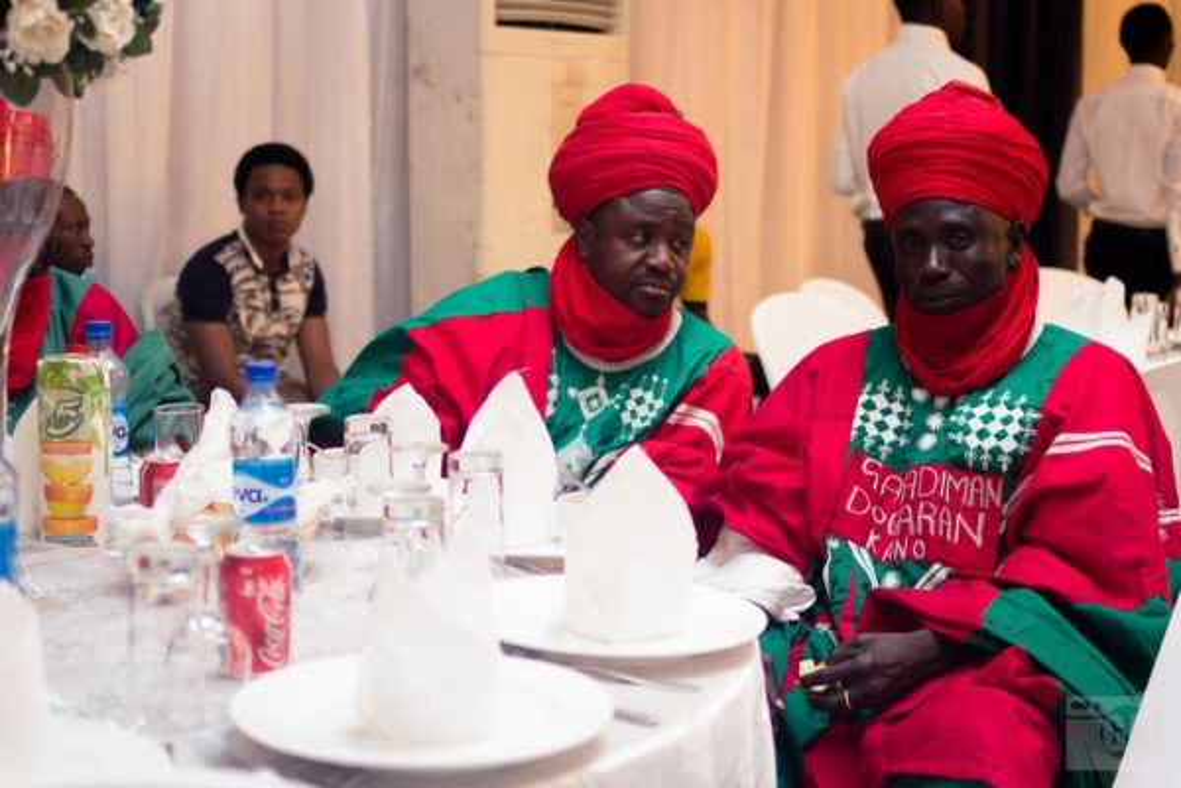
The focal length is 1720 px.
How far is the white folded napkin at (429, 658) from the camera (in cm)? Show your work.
Edge pixels: (439, 552), (439, 744)
True span ~ 14.5 cm
Apparent span = 744 - 552 = 192 px
Depth = focal length * true span / apparent span = 1720 * 14.5 / 192 = 129.9 cm
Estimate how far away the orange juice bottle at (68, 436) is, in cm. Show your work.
Edge pixels: (71, 353), (78, 542)
True span ~ 21.3 cm
Apparent span = sqrt((78 - 71)**2 + (542 - 353)**2) = 189 px
Depth = focal length * true span / apparent span = 1720 * 21.3 / 189 = 193.8 cm
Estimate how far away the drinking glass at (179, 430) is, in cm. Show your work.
Edge pixels: (178, 402), (178, 460)
True span ~ 7.2 cm
Apparent span = 460 - 402 = 58 px
Depth = focal length * true span / apparent span = 1720 * 7.2 / 58 = 213.5 cm
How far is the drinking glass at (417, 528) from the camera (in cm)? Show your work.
Edge pixels: (412, 489), (412, 578)
True span ~ 8.0 cm
Apparent span = 578 - 489 = 89 px
Depth = focal length * true span / apparent span = 1720 * 8.0 / 89 = 154.6 cm
